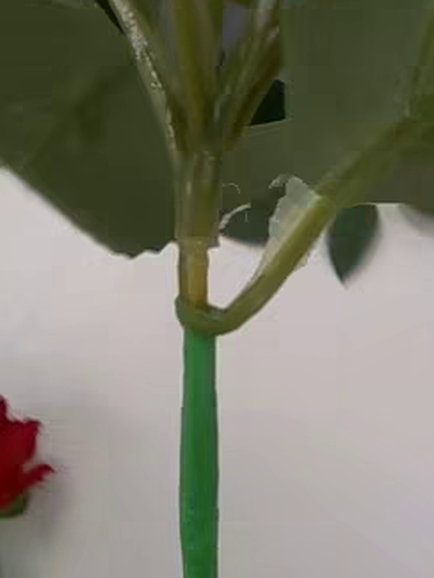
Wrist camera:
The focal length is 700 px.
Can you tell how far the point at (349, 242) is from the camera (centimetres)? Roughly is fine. Around 45 centimetres.
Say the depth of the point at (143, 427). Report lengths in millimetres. 432 millimetres from the camera.
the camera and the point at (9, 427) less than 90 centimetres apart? Yep.
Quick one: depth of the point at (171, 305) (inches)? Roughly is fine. 18 inches or so.
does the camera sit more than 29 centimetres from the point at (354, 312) Yep.
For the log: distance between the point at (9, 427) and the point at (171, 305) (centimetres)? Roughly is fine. Roughly 13 centimetres in a straight line.
